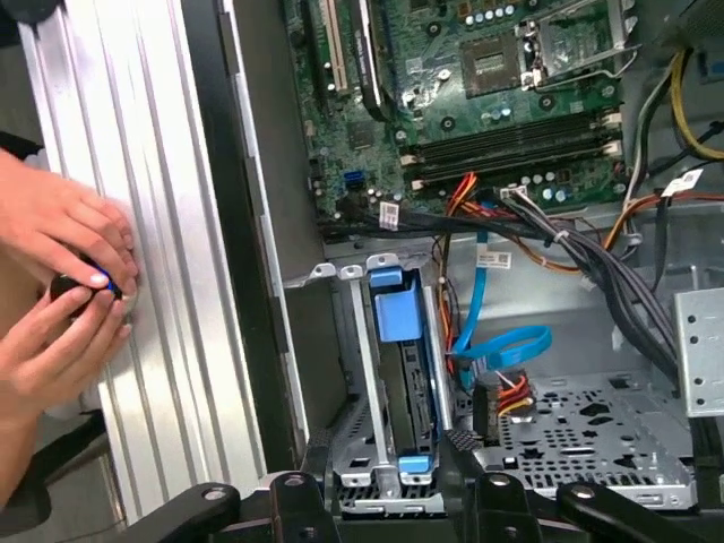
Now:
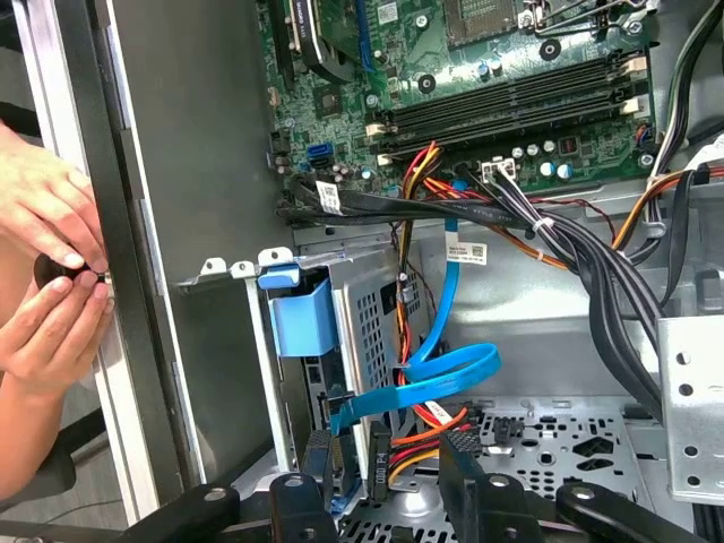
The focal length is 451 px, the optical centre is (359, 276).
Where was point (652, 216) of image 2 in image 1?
[629, 229]
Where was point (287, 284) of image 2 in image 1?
[395, 282]
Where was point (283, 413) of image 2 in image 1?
[380, 389]
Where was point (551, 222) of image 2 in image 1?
[567, 234]
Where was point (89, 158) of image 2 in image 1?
[216, 184]
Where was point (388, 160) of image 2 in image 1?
[421, 185]
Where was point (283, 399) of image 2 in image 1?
[380, 378]
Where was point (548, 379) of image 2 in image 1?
[546, 363]
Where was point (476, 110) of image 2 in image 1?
[490, 146]
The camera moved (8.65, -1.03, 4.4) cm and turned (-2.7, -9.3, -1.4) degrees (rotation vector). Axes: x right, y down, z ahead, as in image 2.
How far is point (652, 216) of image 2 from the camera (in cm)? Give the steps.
Match in image 1: (629, 229)
Lens distortion: small
With the camera's turn undone = (629, 229) rotated by (2.7, 9.3, 1.4) degrees = (744, 209)
Disparity in x = 744 − 652 = 92 px
Pixels from centre = 744 − 359 = 385 px
Depth = (focal length × move right − pixels from centre × move ahead) ÷ disparity = (451 × 8.65 − 385 × 4.4) ÷ 92 = (3901.15 − 1694) ÷ 92 = 2207.15 ÷ 92 = 24.0 cm
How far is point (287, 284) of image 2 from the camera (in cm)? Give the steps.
Match in image 1: (395, 282)
Lens distortion: small
With the camera's turn undone = (395, 282) rotated by (2.7, 9.3, 1.4) degrees = (470, 262)
Disparity in x = 470 − 287 = 183 px
Pixels from centre = 470 − 359 = 111 px
Depth = (focal length × move right − pixels from centre × move ahead) ÷ disparity = (451 × 8.65 − 111 × 4.4) ÷ 183 = (3901.15 − 488.4) ÷ 183 = 3412.75 ÷ 183 = 18.6 cm
